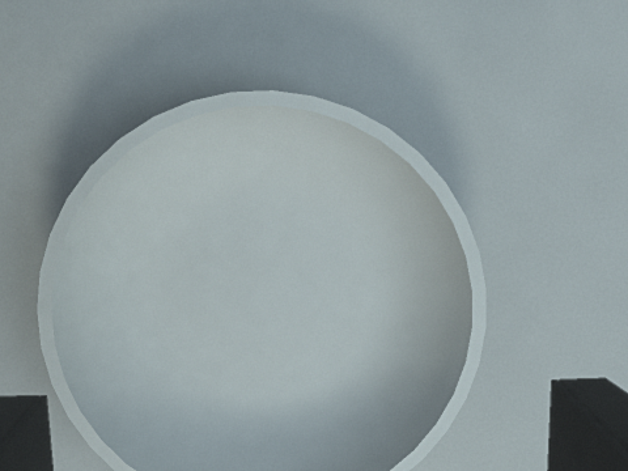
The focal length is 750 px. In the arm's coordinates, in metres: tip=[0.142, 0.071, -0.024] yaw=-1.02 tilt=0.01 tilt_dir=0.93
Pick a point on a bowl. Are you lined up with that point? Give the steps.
Bowl: at (262, 293)
Where the gripper would land: (295, 310)
Offset right in the picture ≈ -0.008 m
Offset up in the picture ≈ 0.005 m
Picture right, in the arm's axes = (cos(yaw), sin(yaw)) = (cos(-1.02), sin(-1.02)) = (0.523, -0.852)
Picture up, in the arm's axes = (-sin(yaw), cos(yaw)) = (0.852, 0.523)
Move = offset right × picture right + offset up × picture up = -0.008 × (0.523, -0.852) + 0.005 × (0.852, 0.523) = (0.000, 0.009) m
Goal = tip + move = (0.142, 0.071) + (0.000, 0.009) = (0.142, 0.080) m
Distance to move = √(0.000² + 0.009²) = 0.009 m
Lined up (within 0.02 m)? 0.009 < 0.02, so yes
